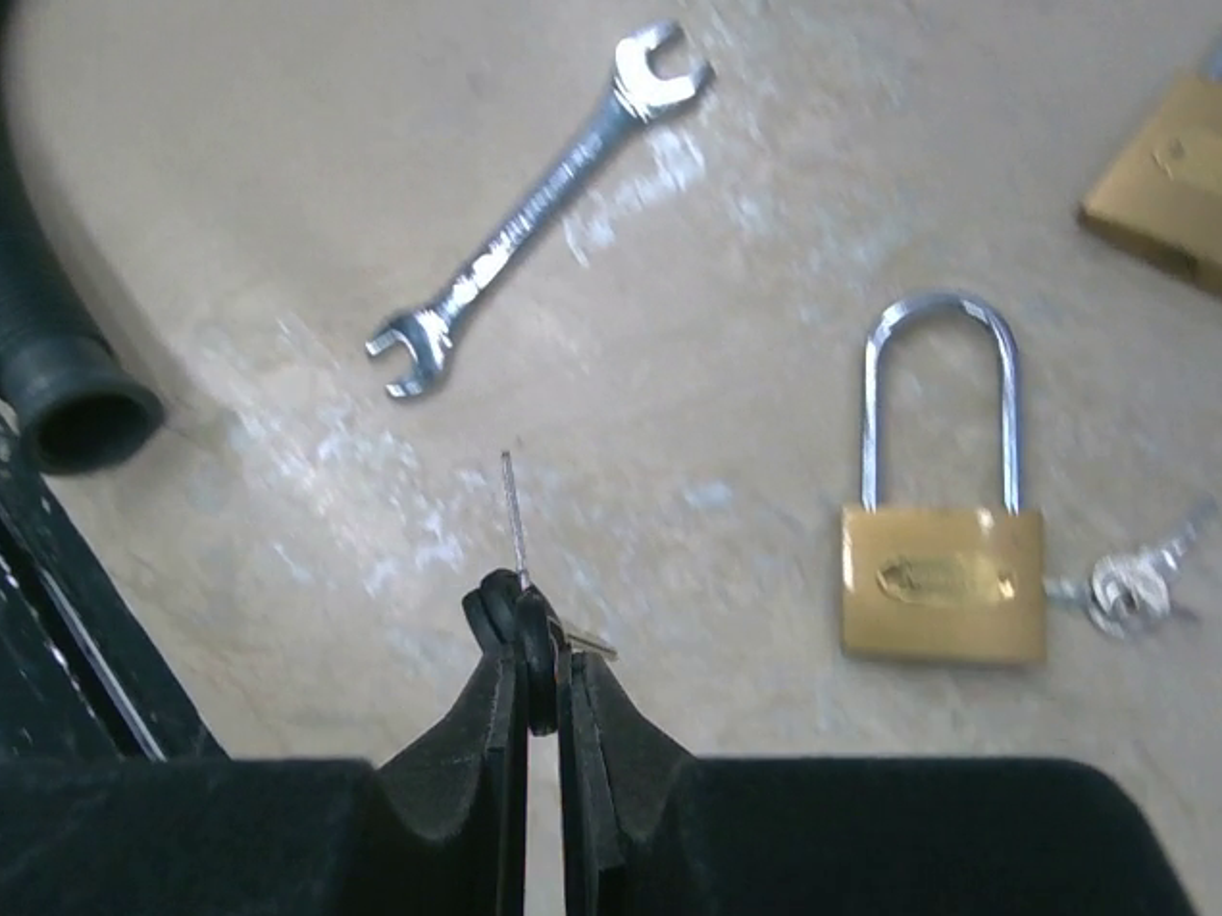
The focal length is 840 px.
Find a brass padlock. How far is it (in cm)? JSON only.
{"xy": [941, 566], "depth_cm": 24.9}
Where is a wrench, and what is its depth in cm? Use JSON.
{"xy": [647, 97], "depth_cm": 30.8}
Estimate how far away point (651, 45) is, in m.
0.311
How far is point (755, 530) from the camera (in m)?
0.281
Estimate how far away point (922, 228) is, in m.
0.278
